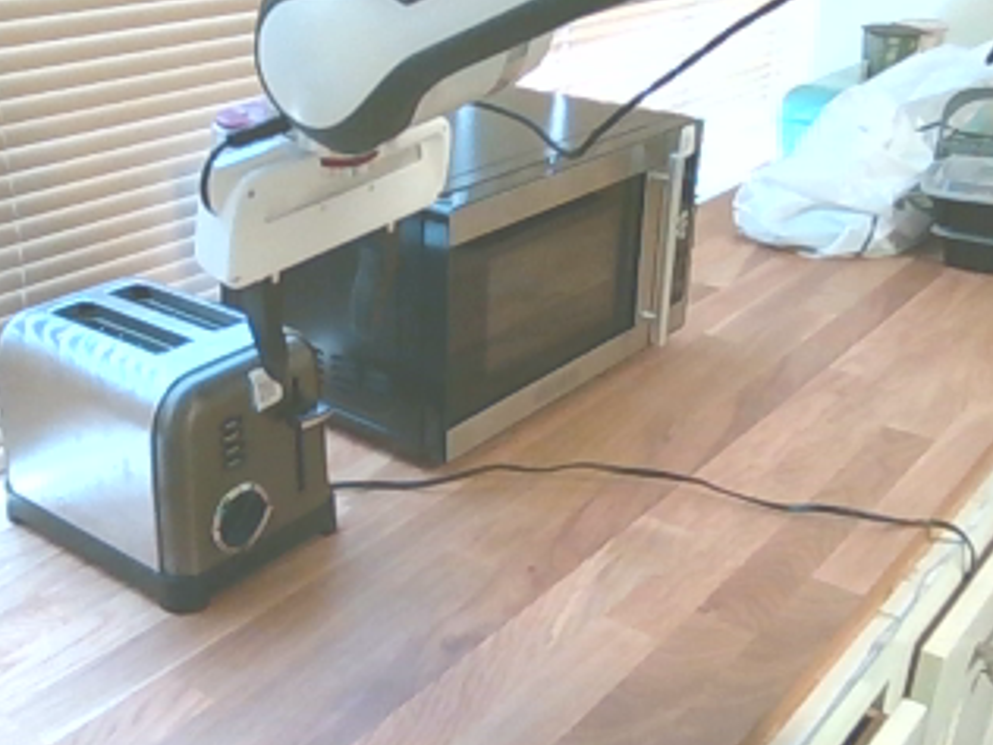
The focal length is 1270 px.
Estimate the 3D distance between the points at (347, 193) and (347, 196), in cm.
0.2
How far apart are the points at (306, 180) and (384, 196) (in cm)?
7.9
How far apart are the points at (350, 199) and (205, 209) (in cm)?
10.3
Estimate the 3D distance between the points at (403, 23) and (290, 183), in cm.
20.6
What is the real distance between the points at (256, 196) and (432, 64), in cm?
20.1
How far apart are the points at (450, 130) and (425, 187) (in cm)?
4.3
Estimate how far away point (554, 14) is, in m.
0.546
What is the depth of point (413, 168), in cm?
85.4
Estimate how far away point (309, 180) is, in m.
0.785
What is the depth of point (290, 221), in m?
0.790
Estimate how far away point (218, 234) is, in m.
0.763
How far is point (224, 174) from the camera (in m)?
0.749
